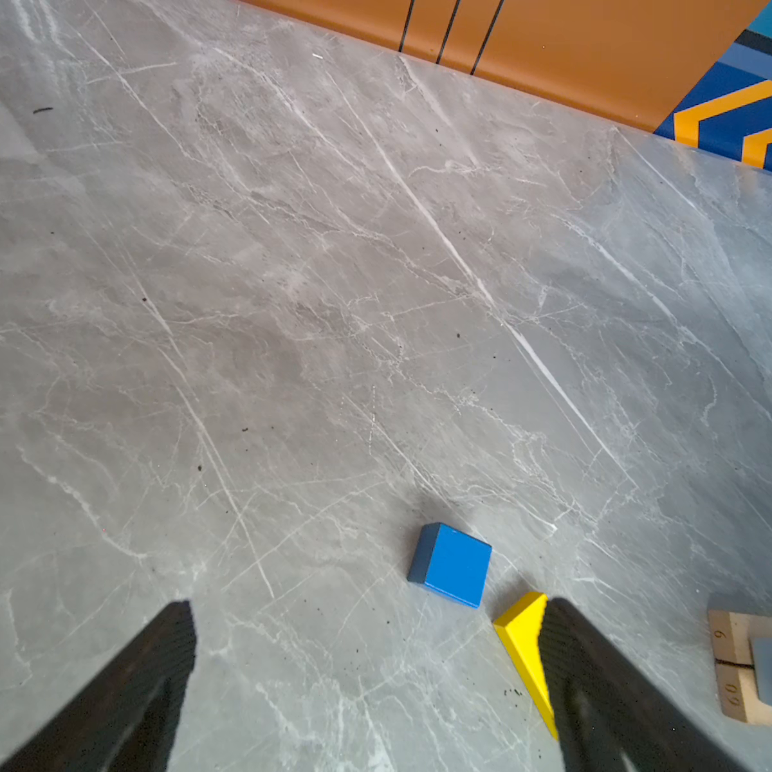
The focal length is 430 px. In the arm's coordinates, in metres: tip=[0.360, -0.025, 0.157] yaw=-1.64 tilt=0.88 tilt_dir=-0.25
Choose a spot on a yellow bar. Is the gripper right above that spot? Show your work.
Yellow bar: pixel (525, 642)
Going straight down, the gripper lands at: (306, 595)
Gap right in the image ≈ 0.113 m
Gap up in the image ≈ -0.022 m
Image right, in the arm's axes = (cos(yaw), sin(yaw)) = (cos(-1.64), sin(-1.64)) = (-0.069, -0.998)
Image up, in the arm's axes = (-sin(yaw), cos(yaw)) = (0.998, -0.069)
Move = gap right * image right + gap up * image up = 0.113 * (-0.069, -0.998) + (-0.022) * (0.998, -0.069) = (-0.030, -0.111) m
New position = tip + move = (0.360, -0.025) + (-0.030, -0.111) = (0.330, -0.136) m
Distance to move = sqrt((-0.030)^2 + (-0.111)^2) = 0.115 m
Lined up (within 0.02 m)? 0.115 >= 0.02, so no
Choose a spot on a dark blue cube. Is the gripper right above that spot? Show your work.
Dark blue cube: pixel (453, 565)
Going straight down, the gripper lands at: (306, 595)
Gap right in the image ≈ 0.069 m
Gap up in the image ≈ 0.013 m
Image right, in the arm's axes = (cos(yaw), sin(yaw)) = (cos(-1.64), sin(-1.64)) = (-0.069, -0.998)
Image up, in the arm's axes = (-sin(yaw), cos(yaw)) = (0.998, -0.069)
Move = gap right * image right + gap up * image up = 0.069 * (-0.069, -0.998) + 0.013 * (0.998, -0.069) = (0.008, -0.070) m
New position = tip + move = (0.360, -0.025) + (0.008, -0.070) = (0.368, -0.095) m
Distance to move = sqrt(0.008^2 + (-0.070)^2) = 0.070 m
Lined up (within 0.02 m)? 0.070 >= 0.02, so no
